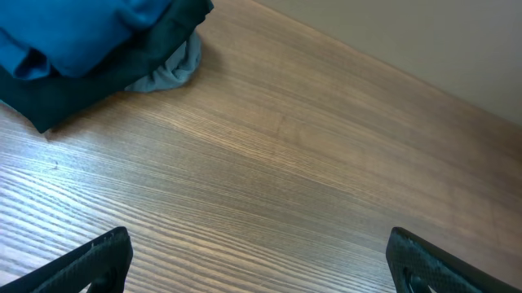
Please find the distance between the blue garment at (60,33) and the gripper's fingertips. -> The gap is 29.0 cm.
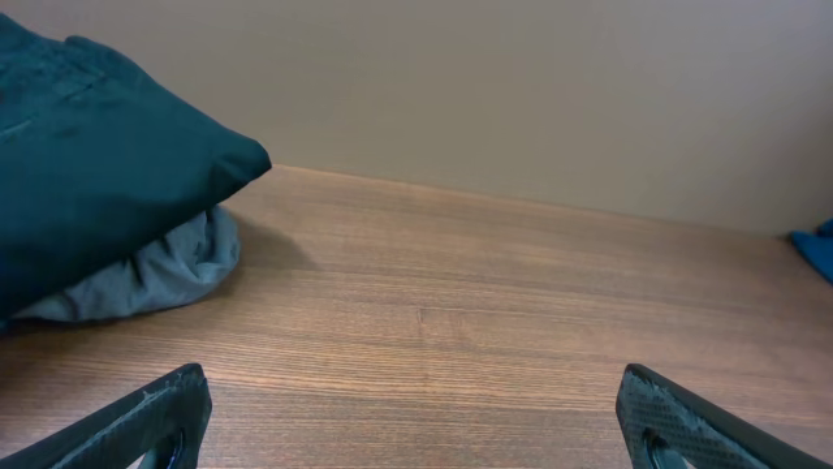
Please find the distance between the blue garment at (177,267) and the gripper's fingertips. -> The gap is 26.9 cm.
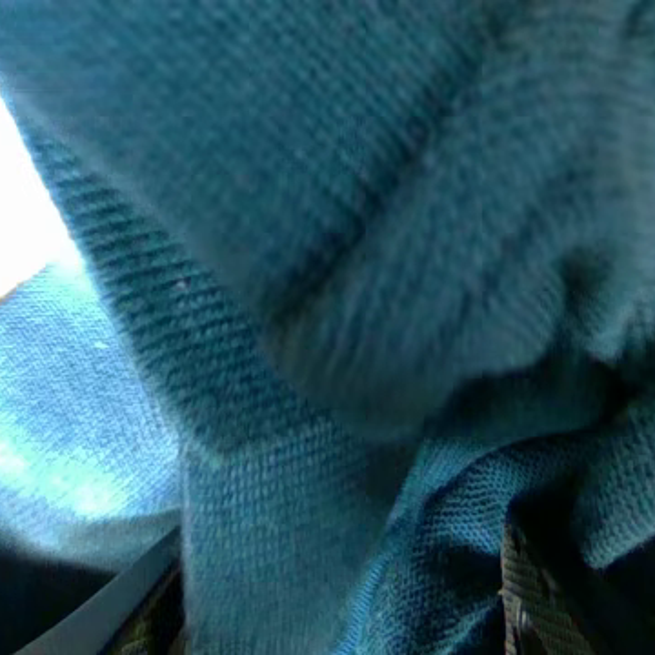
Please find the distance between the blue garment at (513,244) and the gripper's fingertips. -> The gap is 5.2 cm.
